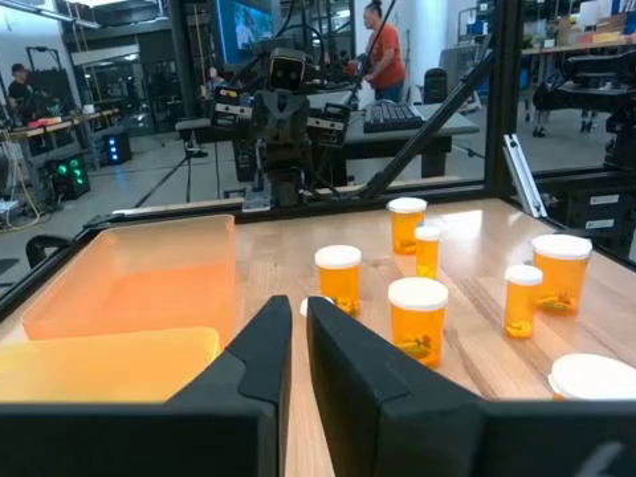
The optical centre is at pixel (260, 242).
> State the position of the small bottle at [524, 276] relative to the fingertips of the gripper as x, y, z values in inches, with the camera axes being x right, y up, z backward.
(8.2, -0.3, -9.6)
